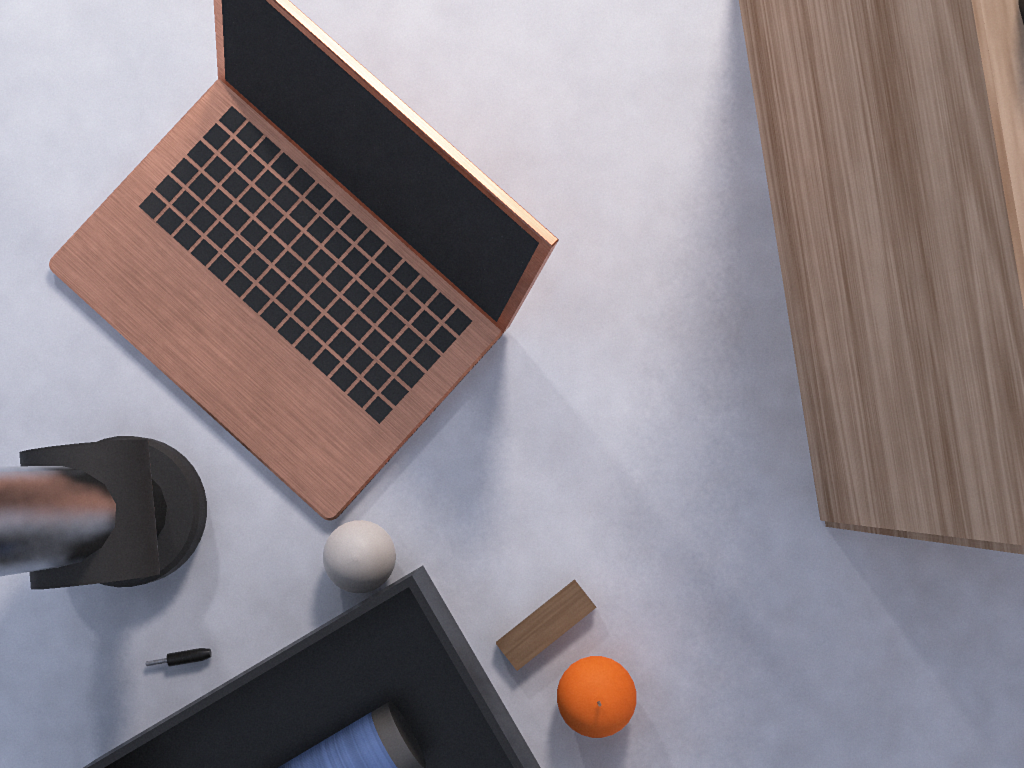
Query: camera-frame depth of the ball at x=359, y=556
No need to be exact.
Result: ~1044mm
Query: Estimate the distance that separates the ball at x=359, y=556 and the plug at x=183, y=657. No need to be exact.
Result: ~172mm
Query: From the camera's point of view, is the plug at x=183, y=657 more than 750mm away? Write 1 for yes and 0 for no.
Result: 1
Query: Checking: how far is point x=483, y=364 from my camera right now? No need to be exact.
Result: ~1111mm
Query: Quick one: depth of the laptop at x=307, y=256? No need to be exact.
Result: ~1104mm
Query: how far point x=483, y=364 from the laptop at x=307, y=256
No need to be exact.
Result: ~166mm
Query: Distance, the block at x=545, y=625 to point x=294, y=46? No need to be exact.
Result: ~478mm
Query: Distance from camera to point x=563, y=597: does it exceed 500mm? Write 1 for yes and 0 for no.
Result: 1
